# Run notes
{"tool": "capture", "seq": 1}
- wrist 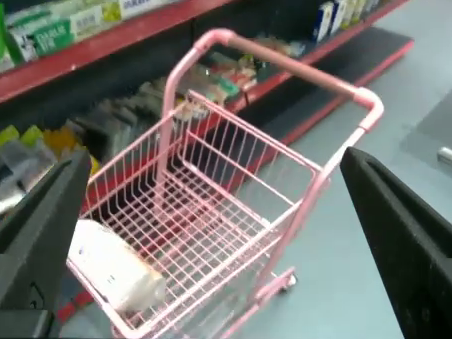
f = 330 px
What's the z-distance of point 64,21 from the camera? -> It's 59.5cm away.
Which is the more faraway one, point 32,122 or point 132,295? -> point 32,122
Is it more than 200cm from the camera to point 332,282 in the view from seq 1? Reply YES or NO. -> NO
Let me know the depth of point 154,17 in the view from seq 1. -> Around 73.1cm.
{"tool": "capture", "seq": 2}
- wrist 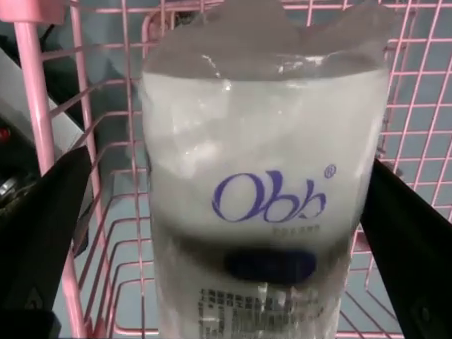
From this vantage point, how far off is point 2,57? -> It's about 53.1cm away.
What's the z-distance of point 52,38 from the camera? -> 63.9cm from the camera.
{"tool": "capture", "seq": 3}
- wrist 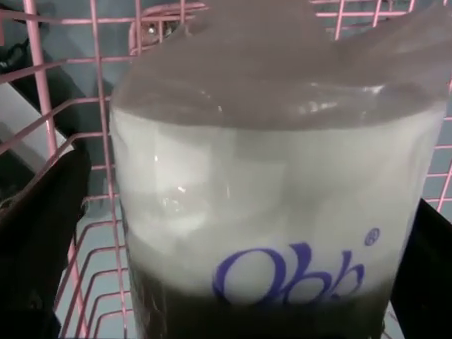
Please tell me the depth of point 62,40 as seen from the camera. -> Looks like 62.7cm.
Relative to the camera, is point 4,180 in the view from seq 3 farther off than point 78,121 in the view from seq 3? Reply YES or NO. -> NO
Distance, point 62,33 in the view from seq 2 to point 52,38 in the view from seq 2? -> I'd say 2.3cm.
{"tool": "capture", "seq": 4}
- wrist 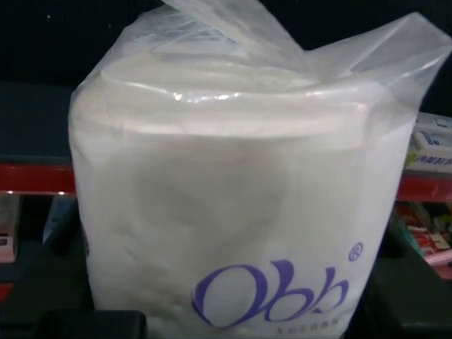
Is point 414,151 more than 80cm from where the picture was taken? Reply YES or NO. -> NO
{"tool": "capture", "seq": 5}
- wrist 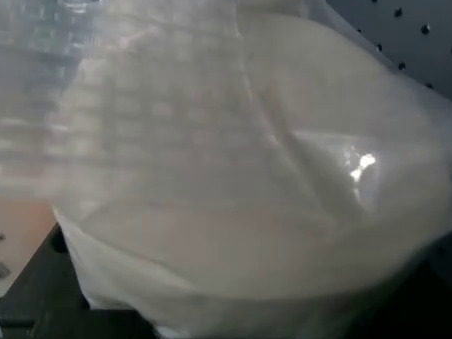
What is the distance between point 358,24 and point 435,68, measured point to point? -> The distance is about 8.6cm.
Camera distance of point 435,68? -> Point 435,68 sits about 23.5cm away.
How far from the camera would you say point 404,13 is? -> 25.4cm.
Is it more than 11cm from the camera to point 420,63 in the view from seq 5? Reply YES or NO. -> YES
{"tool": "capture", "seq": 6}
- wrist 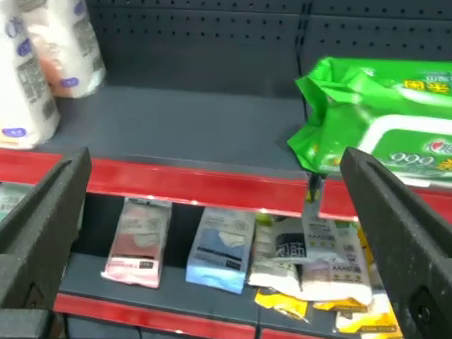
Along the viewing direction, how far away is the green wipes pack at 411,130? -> Close to 25.6cm.
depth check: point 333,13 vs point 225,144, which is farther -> Probably point 333,13.
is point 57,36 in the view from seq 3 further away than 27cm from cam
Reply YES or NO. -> YES
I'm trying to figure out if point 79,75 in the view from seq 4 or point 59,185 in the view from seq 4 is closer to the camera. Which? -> That's point 59,185 in the view from seq 4.
